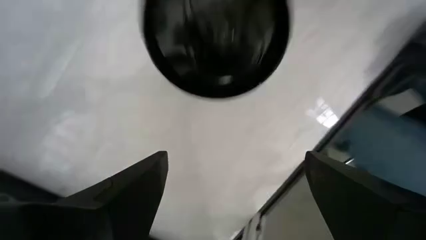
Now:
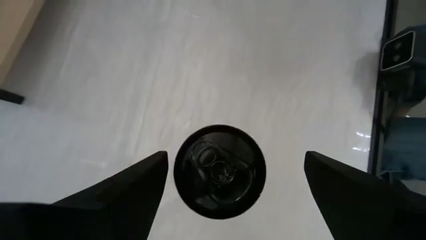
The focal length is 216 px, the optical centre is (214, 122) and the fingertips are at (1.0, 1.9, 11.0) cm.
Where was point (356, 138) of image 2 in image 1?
[340, 98]
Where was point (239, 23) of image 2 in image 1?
out of view
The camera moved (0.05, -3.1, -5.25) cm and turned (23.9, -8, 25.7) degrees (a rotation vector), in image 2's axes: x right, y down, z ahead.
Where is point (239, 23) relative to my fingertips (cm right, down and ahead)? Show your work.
Same point in image 1: out of view, so can't triangulate
Depth by eye ≈ 31.2 cm
Right of the camera = (x − centre x) × depth / focal length = (239 − 214) × 31.2 / 216 = 3.6 cm
Down from the camera = (y − centre y) × depth / focal length = (23 − 122) × 31.2 / 216 = -14.3 cm
From the fingertips = (right, down, depth) − fingertips = (3.6, -14.3, 31.2) − (1.0, 1.9, 11.0) = (2.6, -16.2, 20.2) cm
Between the fingers? no
